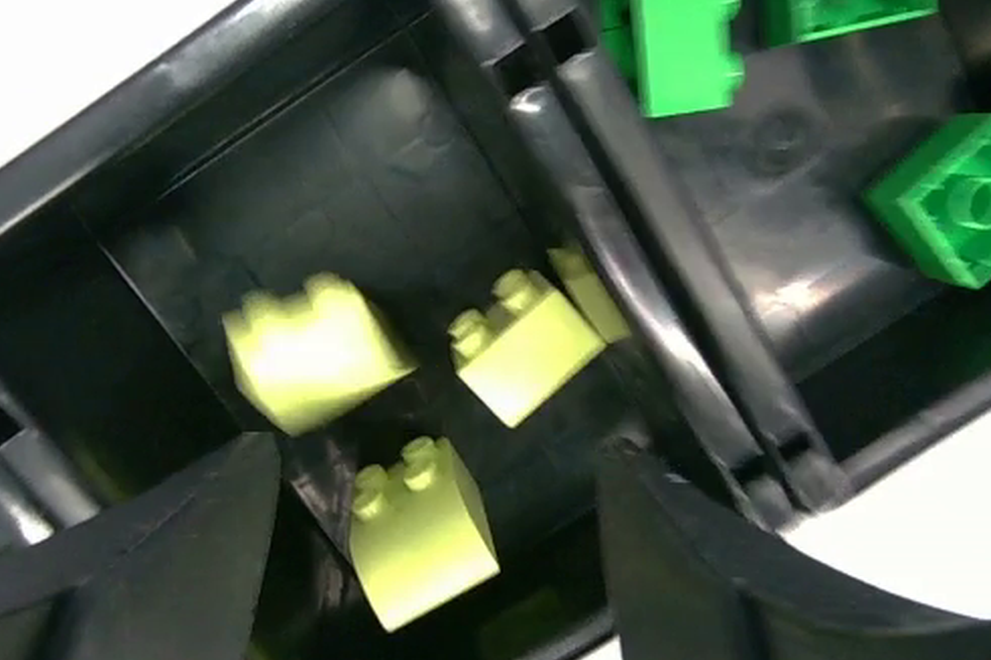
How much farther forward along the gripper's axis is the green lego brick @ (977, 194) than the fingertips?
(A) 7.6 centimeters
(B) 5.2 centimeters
A
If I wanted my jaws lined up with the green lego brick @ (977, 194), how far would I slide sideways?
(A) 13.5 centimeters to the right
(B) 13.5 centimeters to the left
A
